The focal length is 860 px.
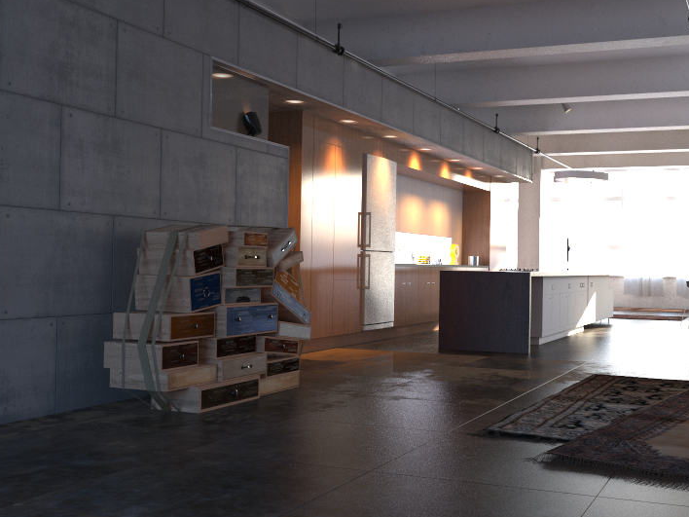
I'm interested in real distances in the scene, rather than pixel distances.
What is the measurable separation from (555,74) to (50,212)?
842 cm

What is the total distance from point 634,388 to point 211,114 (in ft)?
14.0

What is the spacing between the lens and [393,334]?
1213 centimetres

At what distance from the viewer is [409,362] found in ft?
29.4

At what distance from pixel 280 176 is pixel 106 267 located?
8.09 feet

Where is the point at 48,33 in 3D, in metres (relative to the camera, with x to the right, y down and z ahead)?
(-1.89, -1.45, 5.78)

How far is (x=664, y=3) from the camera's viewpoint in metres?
8.81

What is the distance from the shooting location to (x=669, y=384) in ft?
23.8

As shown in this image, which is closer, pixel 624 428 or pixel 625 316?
pixel 624 428

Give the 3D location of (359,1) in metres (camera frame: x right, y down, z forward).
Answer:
(0.17, -2.88, 9.72)

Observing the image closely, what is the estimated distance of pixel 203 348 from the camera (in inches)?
248

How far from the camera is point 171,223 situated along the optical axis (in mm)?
6901

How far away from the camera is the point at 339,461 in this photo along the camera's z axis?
14.5 feet

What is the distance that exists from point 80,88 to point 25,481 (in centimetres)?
293

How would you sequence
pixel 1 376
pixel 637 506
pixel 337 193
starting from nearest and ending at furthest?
1. pixel 637 506
2. pixel 1 376
3. pixel 337 193

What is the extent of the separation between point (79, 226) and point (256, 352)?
1601 millimetres

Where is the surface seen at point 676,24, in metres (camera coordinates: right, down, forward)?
(3.47, -2.45, 8.75)

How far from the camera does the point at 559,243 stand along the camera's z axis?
2361 cm

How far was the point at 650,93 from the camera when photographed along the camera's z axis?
1166cm

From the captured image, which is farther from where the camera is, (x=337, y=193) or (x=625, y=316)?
(x=625, y=316)

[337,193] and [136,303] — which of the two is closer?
[136,303]

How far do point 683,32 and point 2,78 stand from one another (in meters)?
6.59

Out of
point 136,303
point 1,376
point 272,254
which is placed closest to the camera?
point 1,376
